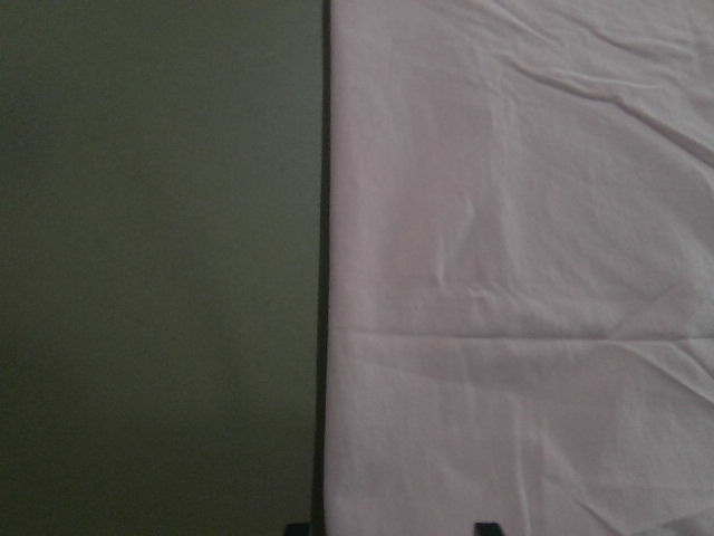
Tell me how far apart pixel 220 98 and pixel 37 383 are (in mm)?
115

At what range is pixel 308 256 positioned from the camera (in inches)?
7.52

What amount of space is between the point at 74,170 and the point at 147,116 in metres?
0.031

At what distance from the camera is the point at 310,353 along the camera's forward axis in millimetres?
184

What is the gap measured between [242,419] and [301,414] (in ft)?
0.065

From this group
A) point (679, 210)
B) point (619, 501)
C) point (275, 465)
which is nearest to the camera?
point (275, 465)

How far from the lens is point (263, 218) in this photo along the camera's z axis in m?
0.189

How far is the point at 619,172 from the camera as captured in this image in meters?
0.245

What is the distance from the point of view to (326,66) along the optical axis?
0.688ft

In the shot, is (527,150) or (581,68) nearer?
(527,150)

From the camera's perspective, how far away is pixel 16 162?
169mm

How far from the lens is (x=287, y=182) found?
19.5 cm

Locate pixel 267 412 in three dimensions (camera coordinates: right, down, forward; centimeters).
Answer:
(-3.0, 4.8, 17.5)

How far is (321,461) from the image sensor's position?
0.581ft

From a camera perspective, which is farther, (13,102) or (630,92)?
(630,92)

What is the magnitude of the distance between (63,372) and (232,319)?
2.10 inches

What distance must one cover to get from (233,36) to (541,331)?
6.66 inches

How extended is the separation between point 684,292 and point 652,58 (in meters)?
0.123

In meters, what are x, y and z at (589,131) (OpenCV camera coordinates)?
(0.109, -0.066, 0.245)

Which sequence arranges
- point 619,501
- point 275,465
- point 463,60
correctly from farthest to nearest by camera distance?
point 463,60 → point 619,501 → point 275,465

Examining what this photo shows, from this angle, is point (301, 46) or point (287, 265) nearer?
point (287, 265)

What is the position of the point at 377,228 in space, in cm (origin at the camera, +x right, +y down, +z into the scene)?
(0.8, -1.7, 20.0)

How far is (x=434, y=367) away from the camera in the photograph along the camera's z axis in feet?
0.640
